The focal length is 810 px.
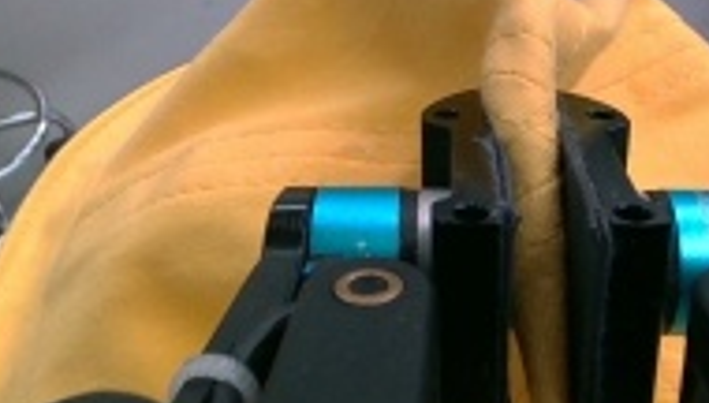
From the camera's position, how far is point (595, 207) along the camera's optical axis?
3.25 inches

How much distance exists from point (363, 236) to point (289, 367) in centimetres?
2.4

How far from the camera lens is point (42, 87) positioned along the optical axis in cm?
161.9

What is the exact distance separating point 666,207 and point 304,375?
42 millimetres

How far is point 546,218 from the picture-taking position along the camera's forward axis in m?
0.094

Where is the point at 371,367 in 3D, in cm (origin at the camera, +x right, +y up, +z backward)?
(0.1, -1.2, -6.2)

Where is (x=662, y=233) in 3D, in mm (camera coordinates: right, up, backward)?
(30, -3, -77)

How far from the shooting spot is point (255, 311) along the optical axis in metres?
0.075

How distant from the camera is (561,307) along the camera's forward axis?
92mm

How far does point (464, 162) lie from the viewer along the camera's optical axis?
0.093 m

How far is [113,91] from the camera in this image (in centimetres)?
162.1

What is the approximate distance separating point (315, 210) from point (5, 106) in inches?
62.19

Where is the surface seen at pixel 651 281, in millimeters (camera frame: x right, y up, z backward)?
(30, -8, -79)

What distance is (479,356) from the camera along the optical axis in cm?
8.4

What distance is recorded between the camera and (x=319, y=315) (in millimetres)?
68
